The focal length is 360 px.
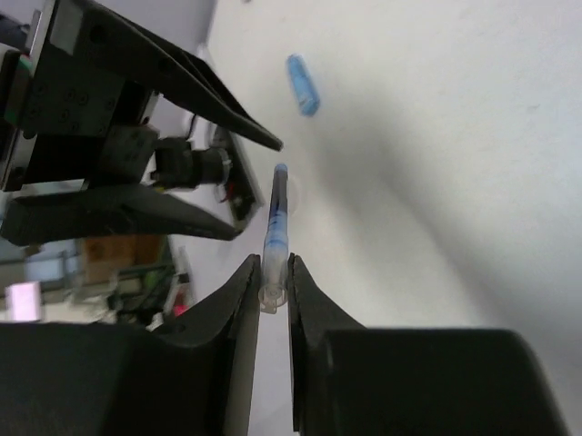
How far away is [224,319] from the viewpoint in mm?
82

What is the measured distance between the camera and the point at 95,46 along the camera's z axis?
0.484 feet

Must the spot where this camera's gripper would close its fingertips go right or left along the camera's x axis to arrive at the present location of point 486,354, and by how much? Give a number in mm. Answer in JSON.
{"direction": "right", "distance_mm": 25}

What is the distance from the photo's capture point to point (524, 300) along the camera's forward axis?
0.237 meters

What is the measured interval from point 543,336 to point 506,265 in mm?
49

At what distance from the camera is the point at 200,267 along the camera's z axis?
0.806m

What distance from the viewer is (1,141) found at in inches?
6.46

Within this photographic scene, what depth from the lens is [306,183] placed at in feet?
1.428

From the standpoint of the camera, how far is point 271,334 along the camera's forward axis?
538 millimetres

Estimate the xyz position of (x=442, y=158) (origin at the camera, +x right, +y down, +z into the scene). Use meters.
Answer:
(0.119, -0.051, 0.279)

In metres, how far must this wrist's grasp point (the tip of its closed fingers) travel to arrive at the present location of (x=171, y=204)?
0.116

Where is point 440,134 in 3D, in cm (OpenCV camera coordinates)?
(11.8, -7.0, 27.9)

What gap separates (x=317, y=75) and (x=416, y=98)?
0.472ft

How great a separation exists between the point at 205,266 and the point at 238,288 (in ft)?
2.280

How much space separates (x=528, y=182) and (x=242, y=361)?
0.227m

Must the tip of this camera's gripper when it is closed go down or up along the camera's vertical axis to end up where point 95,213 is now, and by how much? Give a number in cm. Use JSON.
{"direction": "up", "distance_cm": 2.2}

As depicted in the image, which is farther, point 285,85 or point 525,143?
point 285,85

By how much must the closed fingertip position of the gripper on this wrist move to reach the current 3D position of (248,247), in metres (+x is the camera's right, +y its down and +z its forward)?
(-0.063, 0.023, 0.435)

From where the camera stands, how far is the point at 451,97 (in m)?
0.268

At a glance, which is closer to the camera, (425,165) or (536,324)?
(536,324)

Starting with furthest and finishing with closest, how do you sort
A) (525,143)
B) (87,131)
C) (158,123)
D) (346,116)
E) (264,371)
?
1. (158,123)
2. (264,371)
3. (346,116)
4. (525,143)
5. (87,131)

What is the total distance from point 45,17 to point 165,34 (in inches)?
26.36

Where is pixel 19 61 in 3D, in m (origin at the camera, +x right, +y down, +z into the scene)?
(-0.113, -0.068, 0.147)

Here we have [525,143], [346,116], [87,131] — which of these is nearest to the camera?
[87,131]

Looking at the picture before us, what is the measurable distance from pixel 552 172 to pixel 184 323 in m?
0.237

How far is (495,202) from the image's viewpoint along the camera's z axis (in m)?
0.247

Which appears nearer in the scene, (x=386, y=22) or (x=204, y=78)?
(x=204, y=78)
